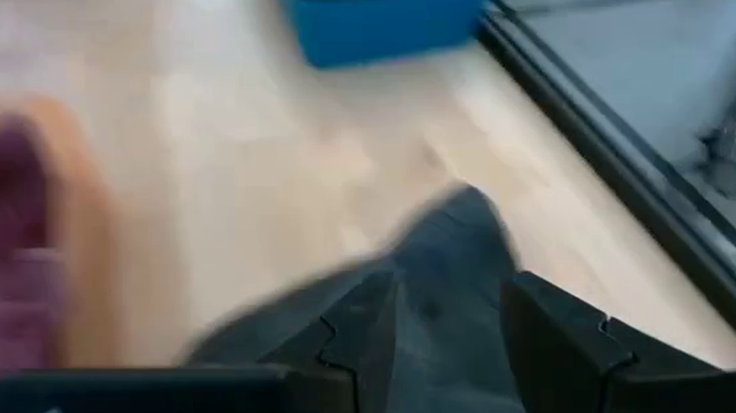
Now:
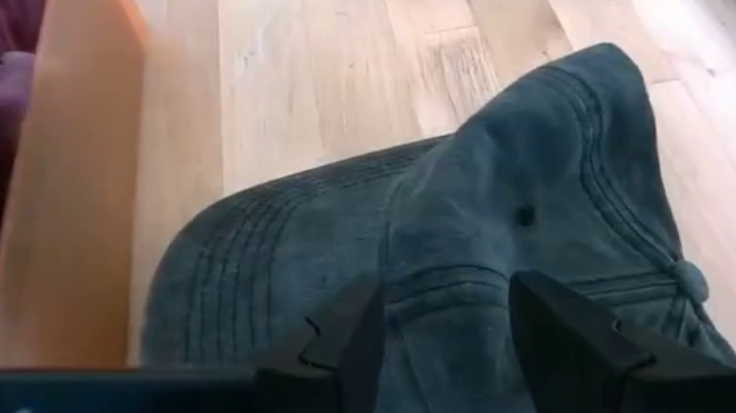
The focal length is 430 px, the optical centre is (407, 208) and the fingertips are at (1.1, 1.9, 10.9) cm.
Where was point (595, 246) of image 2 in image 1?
[480, 323]
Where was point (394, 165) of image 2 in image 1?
[339, 277]
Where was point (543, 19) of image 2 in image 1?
[424, 155]
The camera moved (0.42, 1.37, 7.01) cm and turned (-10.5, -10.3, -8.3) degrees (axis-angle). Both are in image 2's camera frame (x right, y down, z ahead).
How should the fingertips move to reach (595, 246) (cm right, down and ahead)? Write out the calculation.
Match in image 1: (480, 323)
Lens distortion: small
Without the rotation = (480, 323) rotated by (10.5, 10.3, 8.3) degrees = (547, 260)
Parallax in x = 547 − 595 = -48 px
Pixels from centre = 547 − 407 = 140 px
Depth = (focal length × move right − pixels from centre × move ahead) / parallax = (430 × 0.42 − 140 × 7.01) / (-48) = (180.6 − 981.4) / (-48) = -800.8 / (-48) = 16.7 cm
Right of the camera = (x − centre x) × depth / focal length = (595 − 407) × 16.7 / 430 = 7.3 cm
Down from the camera = (y − centre y) × depth / focal length = (246 − 208) × 16.7 / 430 = 1.5 cm
Offset = (right, down, depth) − fingertips = (7.3, 1.5, 16.7) − (1.1, 1.9, 10.9) = (6.2, -0.4, 5.8) cm
Between the fingers? no
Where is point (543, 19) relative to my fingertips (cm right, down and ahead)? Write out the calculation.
Match in image 1: (424, 155)
Lens distortion: small
Without the rotation = (424, 155) rotated by (10.5, 10.3, 8.3) degrees = (519, 79)
Parallax in y = 79 − 19 = 60 px
Pixels from centre = 79 − 208 = -129 px
Depth = (focal length × move down − pixels from centre × move ahead) / parallax = (430 × 1.37 − (-129) × 7.01) / 60 = (589.1 − (-904.29)) / 60 = 1493.39 / 60 = 24.9 cm
Right of the camera ≈ 7.9 cm
Down from the camera ≈ -11.1 cm
Offset = (right, down, depth) − fingertips = (7.9, -11.1, 24.9) − (1.1, 1.9, 10.9) = (6.8, -13.0, 14.0) cm
Between the fingers? no
